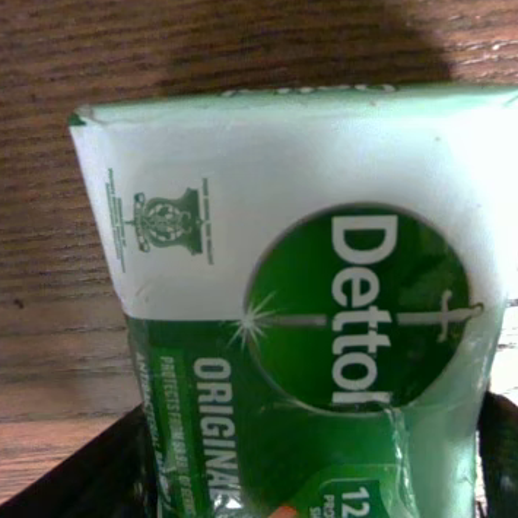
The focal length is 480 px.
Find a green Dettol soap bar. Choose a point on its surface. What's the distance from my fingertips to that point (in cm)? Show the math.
Where the fingertips would meet: at (302, 427), depth ≈ 9.5 cm
Green Dettol soap bar: at (310, 209), depth ≈ 5.5 cm
Ahead = object depth − fingertip depth = 5.5 − 9.5 = -4.0 cm
Right of the fingertips ≈ 0.1 cm
Down from the fingertips ≈ -4.0 cm
Straight-line distance = √(ahead² + right² + down²) = √((-4.0)² + 0.1² + (-4.0)²) = 5.7 cm
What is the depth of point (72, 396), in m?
0.10
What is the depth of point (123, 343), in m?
0.10
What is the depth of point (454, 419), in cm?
6.7
